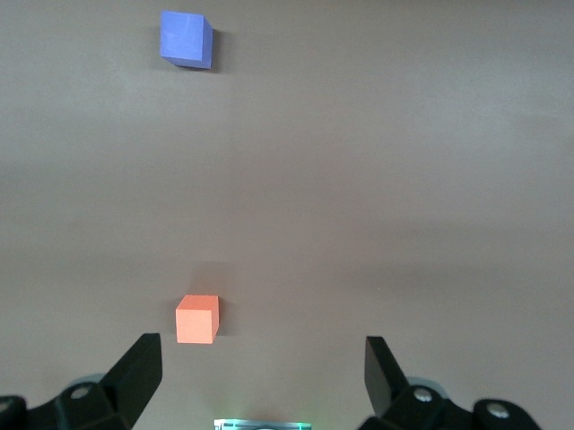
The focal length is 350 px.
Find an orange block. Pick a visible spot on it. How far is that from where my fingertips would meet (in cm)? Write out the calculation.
Where the fingertips would meet: at (266, 342), depth ≈ 16.4 cm
Orange block: at (197, 319), depth ≈ 58.1 cm
Forward = object depth - fingertip depth = 58.1 - 16.4 = 41.7 cm
Right of the fingertips ≈ -14.3 cm
Down from the fingertips ≈ 11.3 cm
Straight-line distance = √(forward² + right² + down²) = √(41.7² + (-14.3)² + 11.3²) = 45.5 cm
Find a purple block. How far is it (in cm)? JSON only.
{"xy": [186, 38], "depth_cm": 47.9}
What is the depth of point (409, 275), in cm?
62.9
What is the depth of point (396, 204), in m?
0.600
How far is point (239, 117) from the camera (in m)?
0.566
